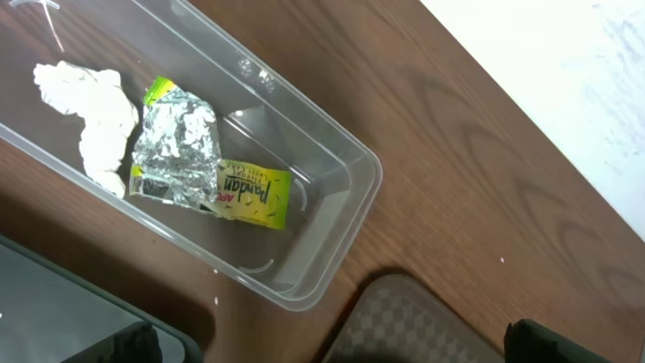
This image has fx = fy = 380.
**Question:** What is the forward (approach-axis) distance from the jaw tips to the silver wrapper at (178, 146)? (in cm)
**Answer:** 21.1 centimetres

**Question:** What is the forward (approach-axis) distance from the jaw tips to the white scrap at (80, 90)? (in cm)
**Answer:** 20.1 centimetres

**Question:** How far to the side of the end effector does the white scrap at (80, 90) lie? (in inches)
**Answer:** 6.9 inches to the left

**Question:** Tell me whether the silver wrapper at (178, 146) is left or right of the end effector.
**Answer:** left

